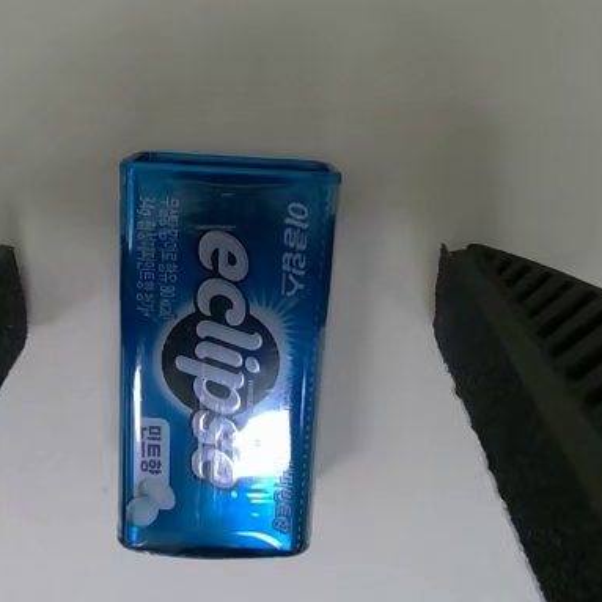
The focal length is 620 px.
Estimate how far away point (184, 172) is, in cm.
10.8
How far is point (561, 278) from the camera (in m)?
0.097
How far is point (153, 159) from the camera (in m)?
0.114
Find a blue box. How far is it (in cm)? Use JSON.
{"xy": [227, 236], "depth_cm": 11.0}
